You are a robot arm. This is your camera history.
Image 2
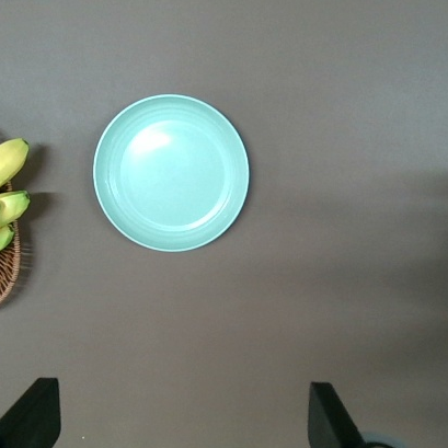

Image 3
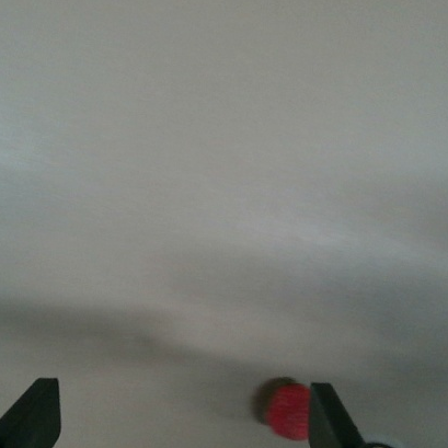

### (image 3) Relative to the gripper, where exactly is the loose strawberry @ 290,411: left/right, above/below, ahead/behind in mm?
54 mm to the right / 37 mm down / 69 mm forward

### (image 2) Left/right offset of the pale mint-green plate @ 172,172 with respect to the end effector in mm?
42 mm to the left

